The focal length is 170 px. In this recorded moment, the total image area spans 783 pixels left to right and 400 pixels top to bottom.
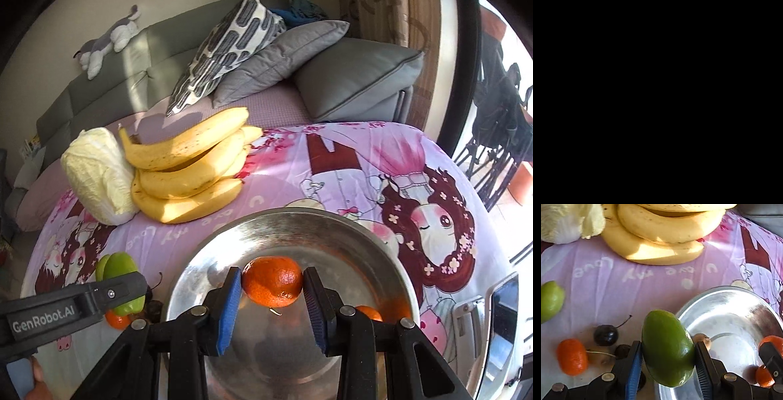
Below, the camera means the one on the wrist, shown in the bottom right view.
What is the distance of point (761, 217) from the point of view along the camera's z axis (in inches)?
13.98

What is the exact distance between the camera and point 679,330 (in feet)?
0.361

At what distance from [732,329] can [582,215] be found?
0.824 ft

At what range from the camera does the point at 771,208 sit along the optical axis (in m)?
0.331

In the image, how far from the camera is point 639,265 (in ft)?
0.772

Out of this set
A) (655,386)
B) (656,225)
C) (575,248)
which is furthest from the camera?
(575,248)

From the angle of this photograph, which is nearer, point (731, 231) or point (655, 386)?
point (655, 386)

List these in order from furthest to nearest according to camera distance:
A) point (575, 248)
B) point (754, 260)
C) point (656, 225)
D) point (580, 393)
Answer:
point (754, 260) → point (575, 248) → point (656, 225) → point (580, 393)

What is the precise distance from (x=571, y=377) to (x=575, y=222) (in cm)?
18.1

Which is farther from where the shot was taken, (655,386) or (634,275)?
(634,275)

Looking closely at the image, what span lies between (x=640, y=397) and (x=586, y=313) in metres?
0.121

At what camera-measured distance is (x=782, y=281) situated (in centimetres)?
31.1

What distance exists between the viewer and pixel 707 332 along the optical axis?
225mm

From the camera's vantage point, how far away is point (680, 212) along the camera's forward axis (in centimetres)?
20.8

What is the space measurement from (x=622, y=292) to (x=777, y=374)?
0.198m

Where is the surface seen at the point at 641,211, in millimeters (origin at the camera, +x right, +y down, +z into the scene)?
(-26, -112, 185)

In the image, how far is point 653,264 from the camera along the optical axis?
23.8cm

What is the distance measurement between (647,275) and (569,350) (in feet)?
0.466

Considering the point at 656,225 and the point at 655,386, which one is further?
the point at 656,225

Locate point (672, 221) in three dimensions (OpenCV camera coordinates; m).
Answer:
(0.013, -0.104, 0.200)

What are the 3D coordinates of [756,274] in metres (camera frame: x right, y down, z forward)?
(0.188, -0.055, 0.294)

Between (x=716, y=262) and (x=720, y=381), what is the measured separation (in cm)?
23.7

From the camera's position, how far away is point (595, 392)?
6.6 cm
